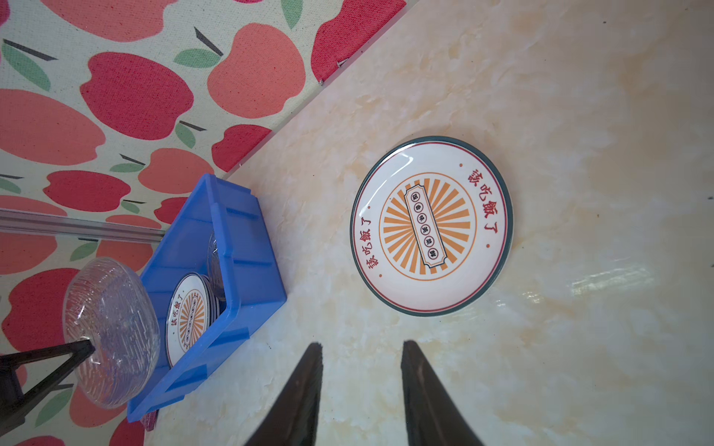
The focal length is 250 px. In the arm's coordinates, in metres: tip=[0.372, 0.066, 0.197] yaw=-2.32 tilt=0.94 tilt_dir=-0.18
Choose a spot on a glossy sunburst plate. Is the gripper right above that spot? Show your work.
Glossy sunburst plate: pixel (432, 211)
Spot straight below the gripper: (473, 315)
Gap right in the picture ≈ -0.027 m
Gap up in the picture ≈ 0.099 m
Picture right, in the arm's axes = (cos(yaw), sin(yaw)) = (cos(-2.32), sin(-2.32)) = (-0.681, -0.732)
Picture up, in the arm's axes = (-sin(yaw), cos(yaw)) = (0.732, -0.681)
Move = gap right × picture right + gap up × picture up = -0.027 × (-0.681, -0.732) + 0.099 × (0.732, -0.681) = (0.091, -0.048) m
Target = tip + move = (0.372, 0.066) + (0.091, -0.048) = (0.463, 0.018) m
Length of the move = √(0.091² + (-0.048)²) = 0.103 m
Lined up (within 0.02 m)? 0.103 ≥ 0.02, so no
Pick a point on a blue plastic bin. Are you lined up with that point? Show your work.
Blue plastic bin: pixel (221, 209)
Spot straight below the gripper: (473, 315)
Gap right in the picture ≈ -0.321 m
Gap up in the picture ≈ 0.133 m
Picture right, in the arm's axes = (cos(yaw), sin(yaw)) = (cos(-2.32), sin(-2.32)) = (-0.681, -0.732)
Picture up, in the arm's axes = (-sin(yaw), cos(yaw)) = (0.732, -0.681)
Move = gap right × picture right + gap up × picture up = -0.321 × (-0.681, -0.732) + 0.133 × (0.732, -0.681) = (0.316, 0.144) m
Target = tip + move = (0.372, 0.066) + (0.316, 0.144) = (0.688, 0.210) m
Length of the move = √(0.316² + 0.144²) = 0.347 m
Lined up (within 0.02 m)? 0.347 ≥ 0.02, so no
